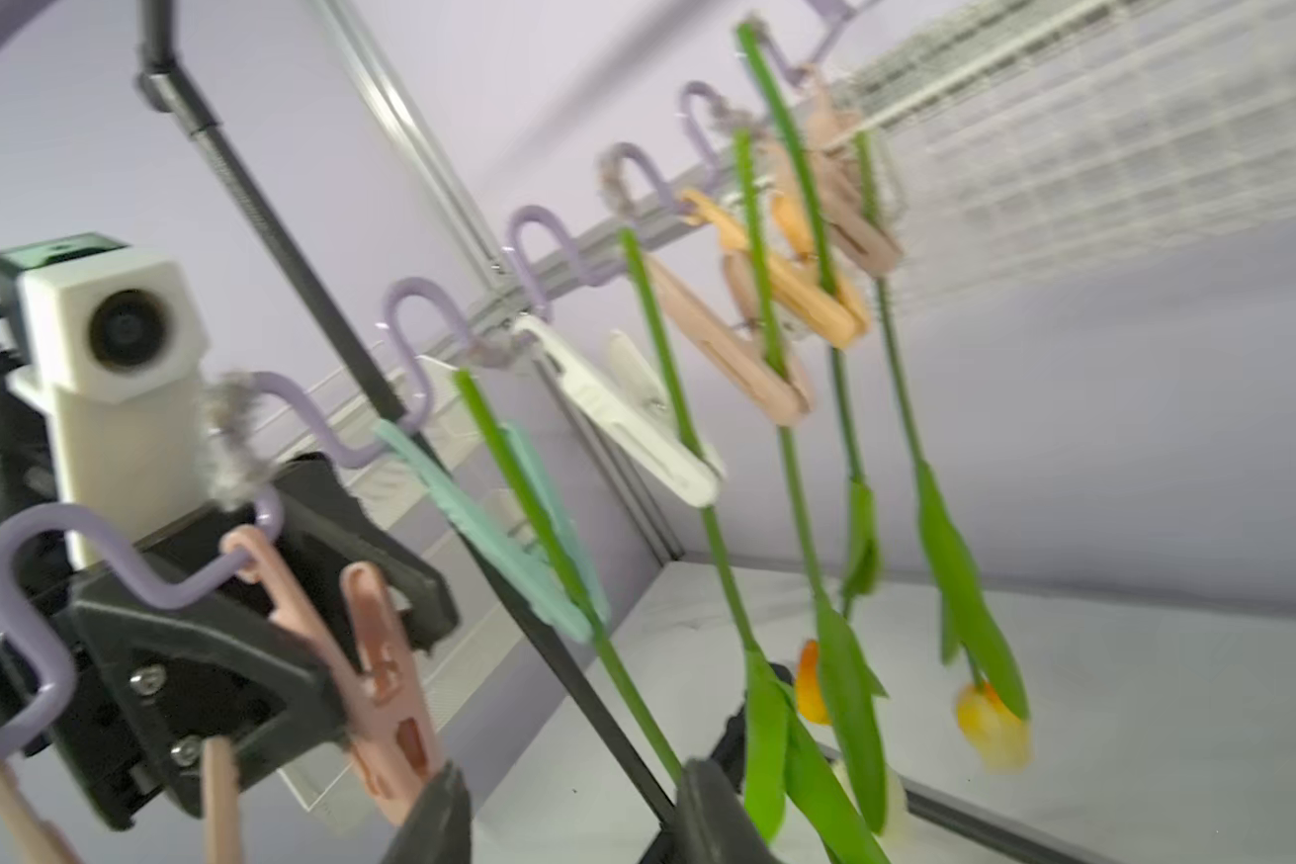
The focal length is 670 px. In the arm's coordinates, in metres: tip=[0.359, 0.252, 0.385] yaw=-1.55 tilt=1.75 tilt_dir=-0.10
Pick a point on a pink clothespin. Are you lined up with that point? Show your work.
Pink clothespin: pixel (379, 664)
Going straight down, the gripper lands: below the picture
Error right in the picture ≈ -0.055 m
Error up in the picture ≈ 0.070 m
Picture right, in the arm's axes = (cos(yaw), sin(yaw)) = (cos(-1.55), sin(-1.55)) = (0.021, -1.000)
Picture up, in the arm's axes = (-sin(yaw), cos(yaw)) = (1.000, 0.021)
Move = error right * picture right + error up * picture up = -0.055 * (0.021, -1.000) + 0.070 * (1.000, 0.021) = (0.069, 0.056) m
Goal = tip + move = (0.359, 0.252) + (0.069, 0.056) = (0.428, 0.308) m
Distance to move = sqrt(0.069^2 + 0.056^2) = 0.089 m
Lined up (within 0.02 m)? 0.089 >= 0.02, so no
